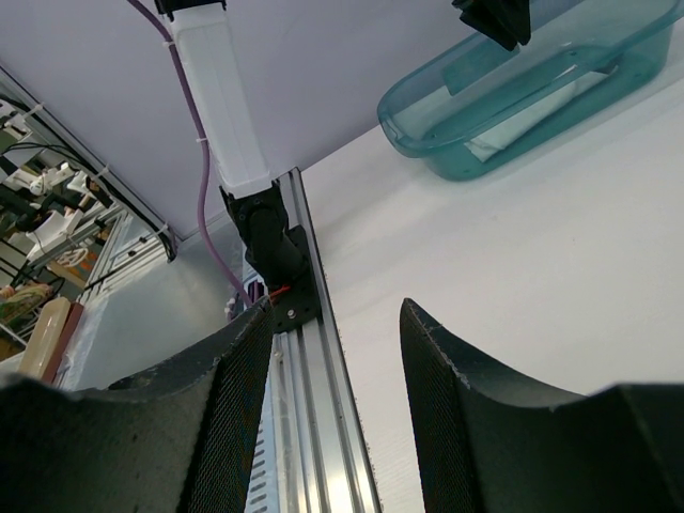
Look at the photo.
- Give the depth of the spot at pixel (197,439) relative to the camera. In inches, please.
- 2.7in
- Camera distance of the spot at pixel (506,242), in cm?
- 44.2cm
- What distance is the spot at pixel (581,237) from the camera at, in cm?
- 39.8cm
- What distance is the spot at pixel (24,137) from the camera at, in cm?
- 67.3cm
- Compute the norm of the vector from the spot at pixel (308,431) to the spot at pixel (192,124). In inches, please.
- 22.4in
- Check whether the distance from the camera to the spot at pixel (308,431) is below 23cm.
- No
